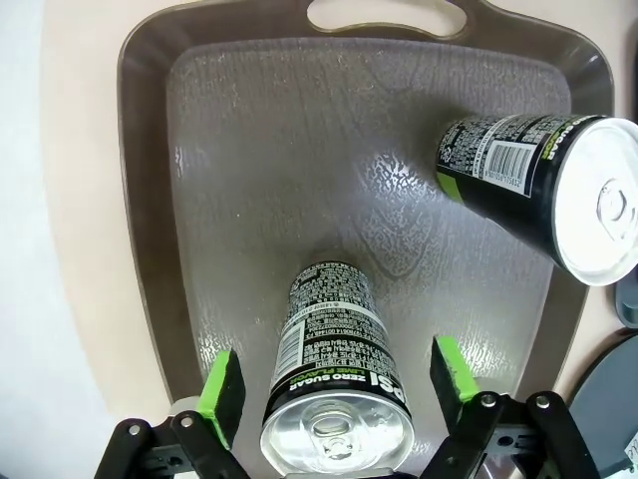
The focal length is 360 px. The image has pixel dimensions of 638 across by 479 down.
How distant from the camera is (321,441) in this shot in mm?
105

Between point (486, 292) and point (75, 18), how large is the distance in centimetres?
33.3

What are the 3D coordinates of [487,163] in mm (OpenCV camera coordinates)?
(64, -31, 125)

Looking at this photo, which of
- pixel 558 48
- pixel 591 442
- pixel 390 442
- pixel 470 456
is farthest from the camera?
pixel 591 442

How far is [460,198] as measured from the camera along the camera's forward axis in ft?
0.559

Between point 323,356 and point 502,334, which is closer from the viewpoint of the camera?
point 323,356

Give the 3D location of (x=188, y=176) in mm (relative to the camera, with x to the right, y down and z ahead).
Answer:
(-76, -40, 199)

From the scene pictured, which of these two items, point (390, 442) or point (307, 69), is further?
point (307, 69)

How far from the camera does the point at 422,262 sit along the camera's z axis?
0.215 m

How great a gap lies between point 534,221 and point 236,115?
0.158m

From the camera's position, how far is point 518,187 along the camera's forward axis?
0.331 ft

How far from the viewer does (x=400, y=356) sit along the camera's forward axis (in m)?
0.239

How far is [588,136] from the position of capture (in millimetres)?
76

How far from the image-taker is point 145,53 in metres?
0.159

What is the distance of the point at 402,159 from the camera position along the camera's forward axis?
19.4cm

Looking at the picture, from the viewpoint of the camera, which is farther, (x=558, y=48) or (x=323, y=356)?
(x=558, y=48)

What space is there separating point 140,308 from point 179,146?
12.0 centimetres

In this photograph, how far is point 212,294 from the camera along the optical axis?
224 mm

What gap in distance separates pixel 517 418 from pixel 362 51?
0.598 ft

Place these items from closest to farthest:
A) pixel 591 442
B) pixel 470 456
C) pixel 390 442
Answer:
pixel 470 456 < pixel 390 442 < pixel 591 442

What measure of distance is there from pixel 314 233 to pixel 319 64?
95mm

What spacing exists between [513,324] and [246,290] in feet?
0.617

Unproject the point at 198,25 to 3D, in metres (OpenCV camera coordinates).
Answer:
(-0.063, -0.115, 0.159)
